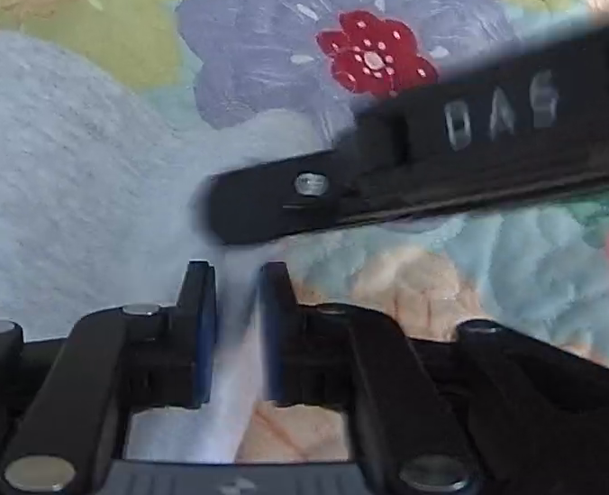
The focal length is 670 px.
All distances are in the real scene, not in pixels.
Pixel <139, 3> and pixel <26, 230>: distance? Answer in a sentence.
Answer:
Measured point to point, pixel <139, 3> and pixel <26, 230> are 103 mm apart.
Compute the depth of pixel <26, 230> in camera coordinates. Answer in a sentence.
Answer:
Looking through the camera, pixel <26, 230> is about 182 mm away.
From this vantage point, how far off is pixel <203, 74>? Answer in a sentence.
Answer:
Measured from the camera, pixel <203, 74> is 229 mm away.
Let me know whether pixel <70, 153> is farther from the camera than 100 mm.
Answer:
Yep
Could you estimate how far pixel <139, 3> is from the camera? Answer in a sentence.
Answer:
Relative to the camera, pixel <139, 3> sits at a depth of 234 mm.
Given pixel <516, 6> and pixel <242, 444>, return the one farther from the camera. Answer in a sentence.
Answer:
Looking at pixel <516, 6> and pixel <242, 444>, the one further back is pixel <516, 6>.
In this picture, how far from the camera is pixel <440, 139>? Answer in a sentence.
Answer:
The z-distance from the camera to pixel <440, 139> is 102 mm.
